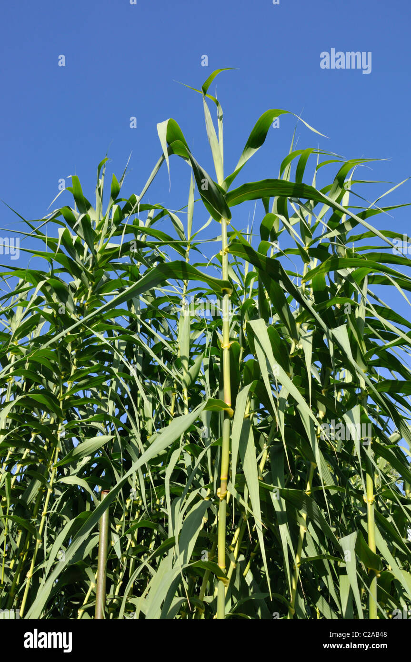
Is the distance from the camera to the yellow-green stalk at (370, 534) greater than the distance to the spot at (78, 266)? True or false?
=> false
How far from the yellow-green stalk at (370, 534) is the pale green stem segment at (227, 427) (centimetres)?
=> 75.3 centimetres
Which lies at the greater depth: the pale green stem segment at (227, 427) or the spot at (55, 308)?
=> the spot at (55, 308)
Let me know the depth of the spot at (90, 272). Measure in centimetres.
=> 353.3 centimetres
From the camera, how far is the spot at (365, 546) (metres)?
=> 2.653 metres
